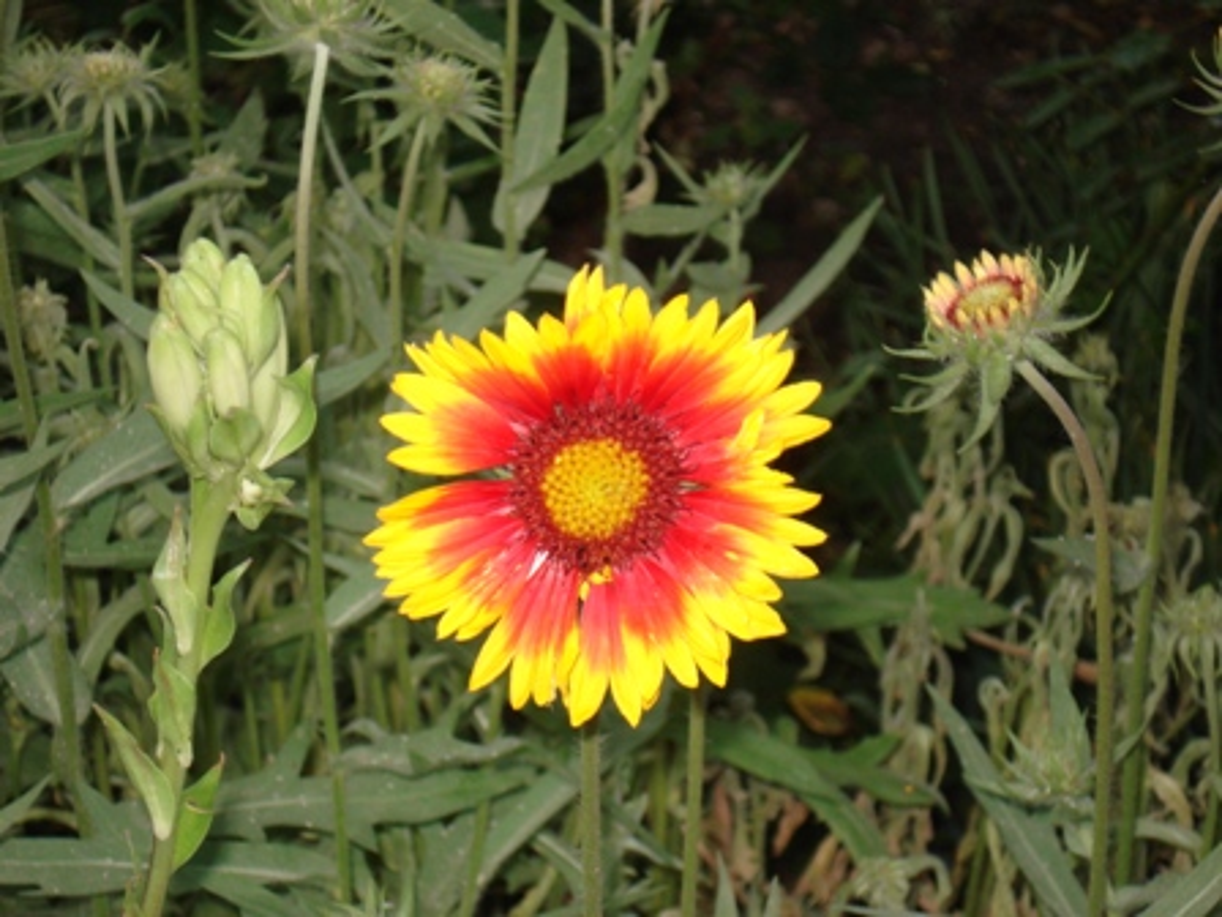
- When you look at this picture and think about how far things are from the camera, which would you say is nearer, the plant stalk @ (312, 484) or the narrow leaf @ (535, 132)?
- That's the plant stalk.
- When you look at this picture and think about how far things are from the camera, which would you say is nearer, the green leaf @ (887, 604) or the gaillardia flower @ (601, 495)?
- That's the gaillardia flower.
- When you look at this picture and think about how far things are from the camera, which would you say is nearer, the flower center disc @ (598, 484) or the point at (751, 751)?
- That's the flower center disc @ (598, 484).
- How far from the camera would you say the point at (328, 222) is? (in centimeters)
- About 76.2 centimeters from the camera.
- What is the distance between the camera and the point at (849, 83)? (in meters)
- Approximately 1.013 meters.
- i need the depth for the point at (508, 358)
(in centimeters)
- It's about 52.7 centimeters away.
